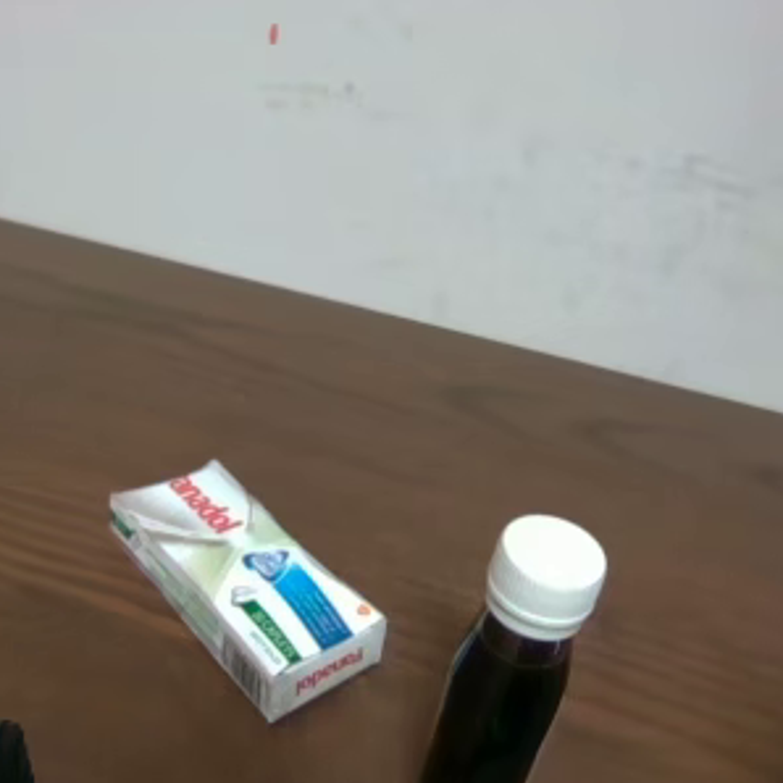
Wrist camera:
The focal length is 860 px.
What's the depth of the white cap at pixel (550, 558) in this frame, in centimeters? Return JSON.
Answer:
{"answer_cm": 22.2}
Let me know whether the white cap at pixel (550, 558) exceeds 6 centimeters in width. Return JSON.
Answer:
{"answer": false}
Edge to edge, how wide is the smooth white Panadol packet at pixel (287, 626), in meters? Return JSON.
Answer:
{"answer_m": 0.048}
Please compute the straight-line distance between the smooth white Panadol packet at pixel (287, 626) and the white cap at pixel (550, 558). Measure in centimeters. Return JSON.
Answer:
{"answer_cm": 11.2}
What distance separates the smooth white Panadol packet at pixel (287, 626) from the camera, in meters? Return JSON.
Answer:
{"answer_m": 0.295}
